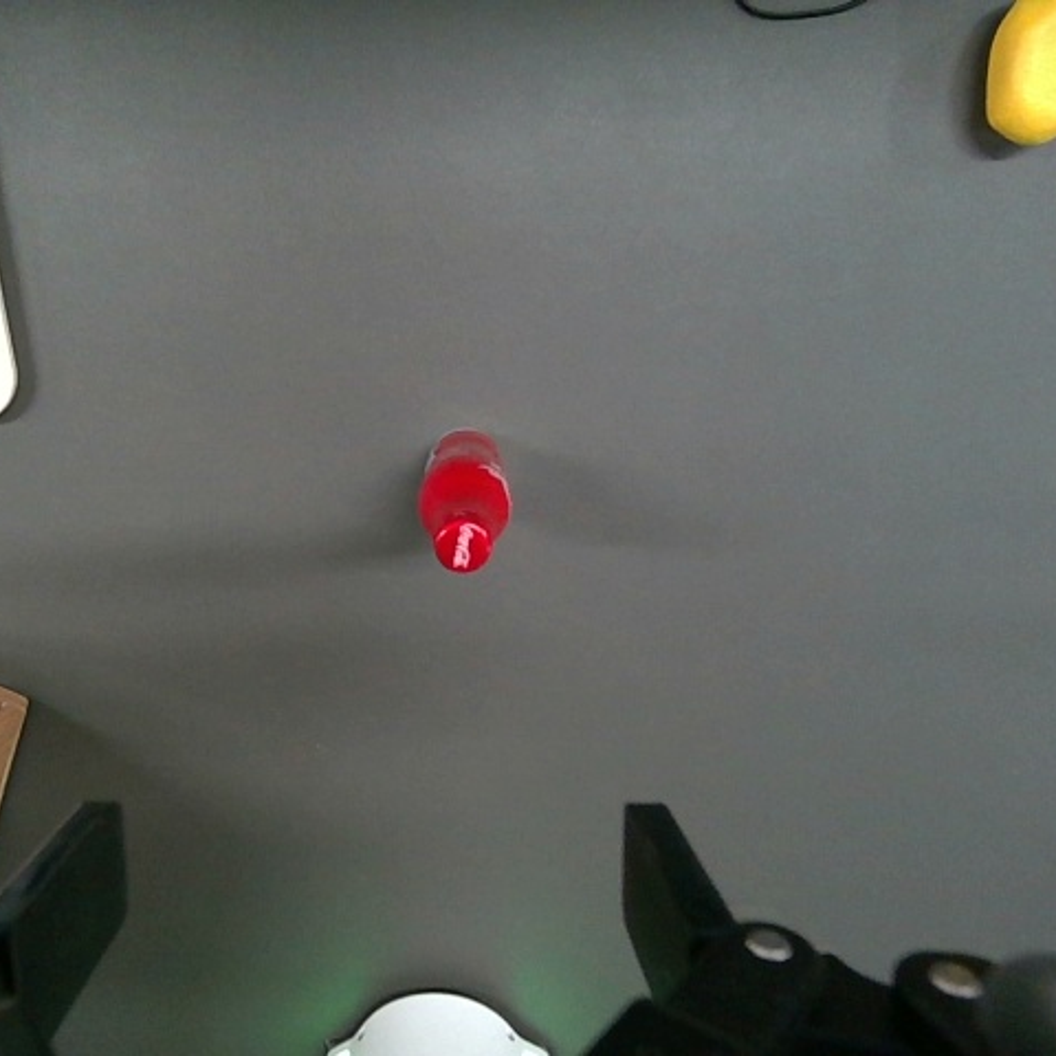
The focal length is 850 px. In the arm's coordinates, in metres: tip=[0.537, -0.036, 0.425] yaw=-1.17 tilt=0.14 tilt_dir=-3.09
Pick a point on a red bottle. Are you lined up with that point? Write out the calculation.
Red bottle: pixel (463, 504)
Going straight down, the gripper lands at: (431, 456)
Error right in the image ≈ 0.018 m
Error up in the image ≈ -0.008 m
Image right, in the arm's axes = (cos(yaw), sin(yaw)) = (cos(-1.17), sin(-1.17)) = (0.390, -0.921)
Image up, in the arm's axes = (-sin(yaw), cos(yaw)) = (0.921, 0.390)
Move = error right × image right + error up × image up = 0.018 × (0.390, -0.921) + (-0.008) × (0.921, 0.390) = (0.000, -0.020) m
New position = tip + move = (0.537, -0.036) + (0.000, -0.020) = (0.537, -0.056) m
Length of the move = √(0.000² + (-0.020)²) = 0.02000 m
Lined up (within 0.02 m)? 0.02000 ≥ 0.02, so no
